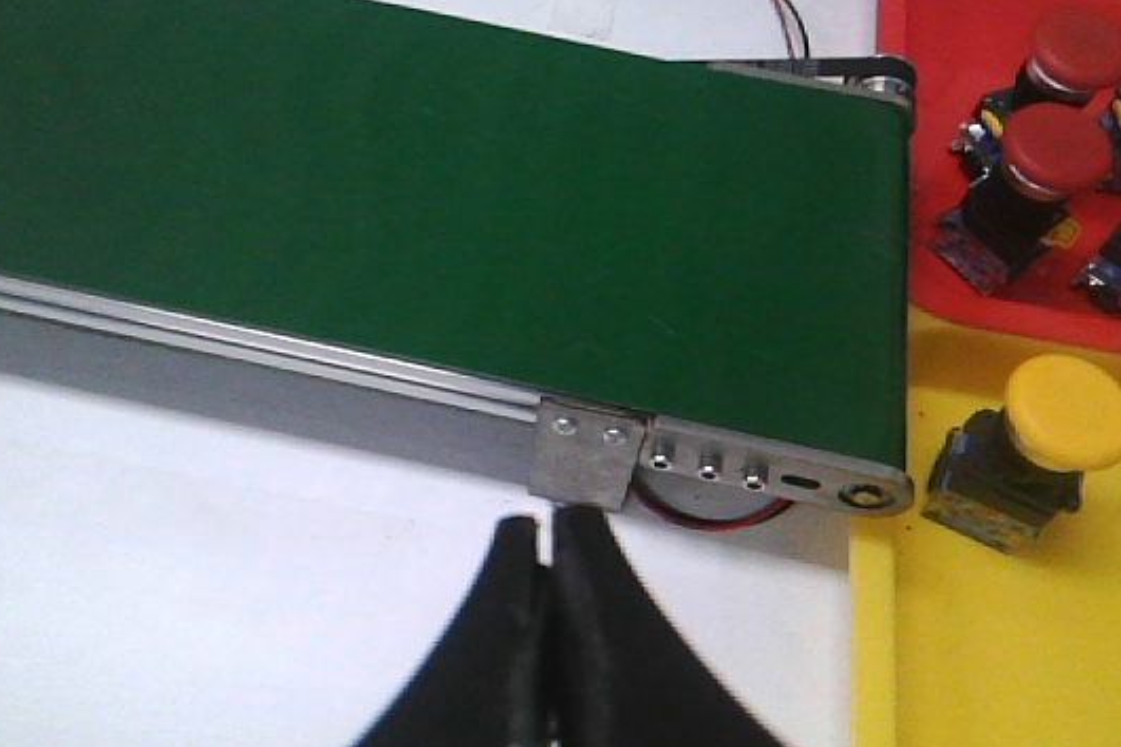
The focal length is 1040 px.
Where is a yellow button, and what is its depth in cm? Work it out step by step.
Pixel: (1069, 416)
Opposite edges: (1070, 357), (1070, 469)
Apparent span = 469 - 357 = 112 px
True span ≈ 3.5 cm
Distance = focal length × true span / apparent span = 1040 × 3.5 / 112 = 32.5 cm
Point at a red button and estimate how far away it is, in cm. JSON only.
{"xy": [1084, 49], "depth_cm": 39.3}
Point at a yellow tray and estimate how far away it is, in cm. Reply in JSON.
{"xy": [1041, 686], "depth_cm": 34.1}
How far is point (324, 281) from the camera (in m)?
0.325
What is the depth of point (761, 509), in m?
0.369
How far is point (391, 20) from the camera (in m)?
0.388
